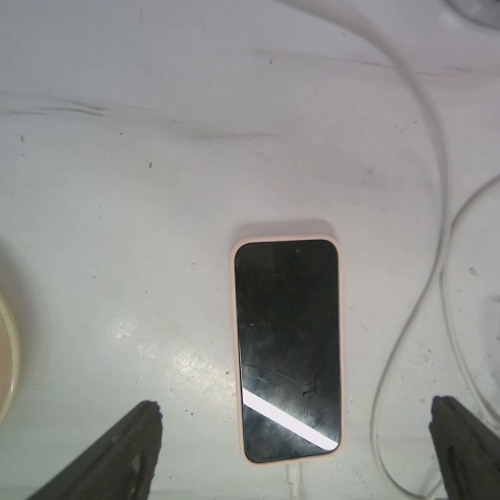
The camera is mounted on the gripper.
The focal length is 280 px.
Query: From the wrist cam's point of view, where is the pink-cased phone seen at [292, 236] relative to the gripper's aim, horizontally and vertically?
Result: Move the gripper 0.8 centimetres to the right and 1.0 centimetres up.
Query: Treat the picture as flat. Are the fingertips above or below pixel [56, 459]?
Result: The fingertips appear above pixel [56, 459] in the picture.
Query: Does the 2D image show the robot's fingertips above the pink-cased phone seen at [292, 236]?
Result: No.
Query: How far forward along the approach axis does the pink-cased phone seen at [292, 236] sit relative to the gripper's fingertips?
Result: I'd say 11.0 centimetres.
